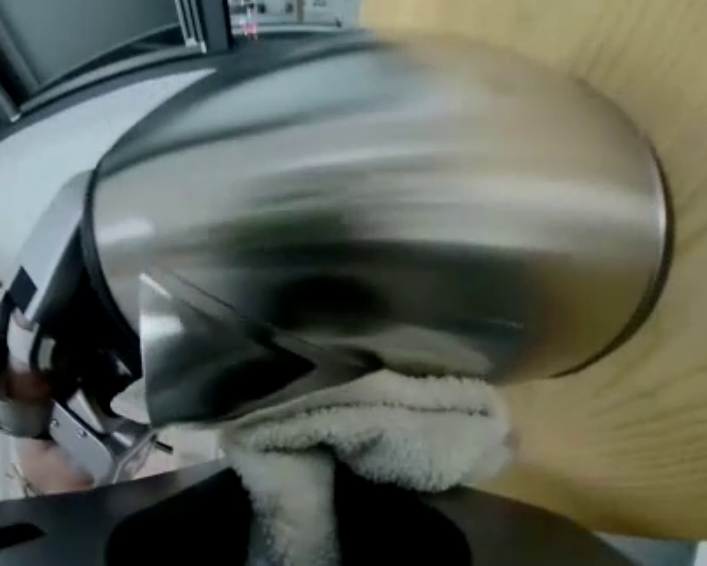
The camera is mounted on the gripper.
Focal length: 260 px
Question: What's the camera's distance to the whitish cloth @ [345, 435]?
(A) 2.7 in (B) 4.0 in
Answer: A

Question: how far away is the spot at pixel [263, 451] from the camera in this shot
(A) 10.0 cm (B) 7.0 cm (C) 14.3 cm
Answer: B

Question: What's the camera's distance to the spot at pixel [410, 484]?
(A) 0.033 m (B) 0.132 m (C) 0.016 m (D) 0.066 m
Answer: D

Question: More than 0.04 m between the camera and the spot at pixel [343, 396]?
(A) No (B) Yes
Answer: B

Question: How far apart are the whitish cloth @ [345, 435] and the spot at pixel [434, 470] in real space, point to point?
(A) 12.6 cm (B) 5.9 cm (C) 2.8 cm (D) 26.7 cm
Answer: C

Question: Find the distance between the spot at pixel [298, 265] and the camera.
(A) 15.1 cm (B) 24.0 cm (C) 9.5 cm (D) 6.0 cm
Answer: D

